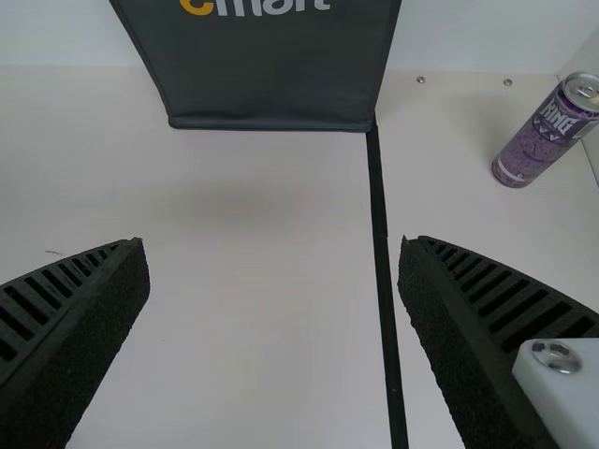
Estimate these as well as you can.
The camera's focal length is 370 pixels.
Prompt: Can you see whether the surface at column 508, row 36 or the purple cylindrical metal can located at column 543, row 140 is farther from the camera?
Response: The surface at column 508, row 36

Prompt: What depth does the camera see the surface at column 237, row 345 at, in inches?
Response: Approximately 16.2 in

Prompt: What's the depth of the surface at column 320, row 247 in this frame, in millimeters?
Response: Approximately 462 mm

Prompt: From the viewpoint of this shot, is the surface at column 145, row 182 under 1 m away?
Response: Yes

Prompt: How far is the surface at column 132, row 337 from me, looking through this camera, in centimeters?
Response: Approximately 41.3 cm

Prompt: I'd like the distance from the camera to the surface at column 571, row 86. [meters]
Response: Approximately 0.378 m

